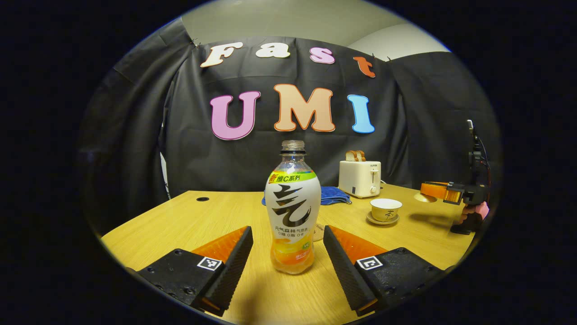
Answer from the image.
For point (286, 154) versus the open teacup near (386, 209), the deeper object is the open teacup near (386, 209).
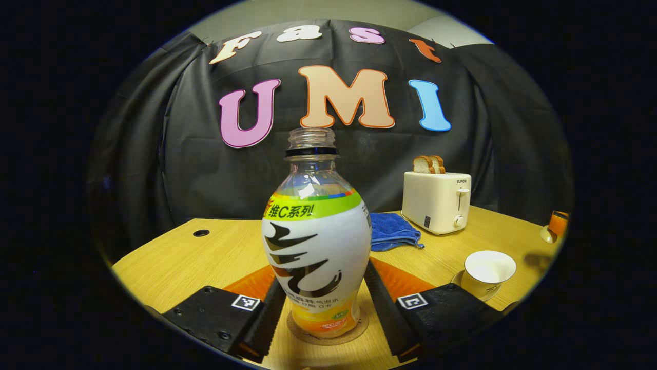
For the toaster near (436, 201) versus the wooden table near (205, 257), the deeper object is the toaster.
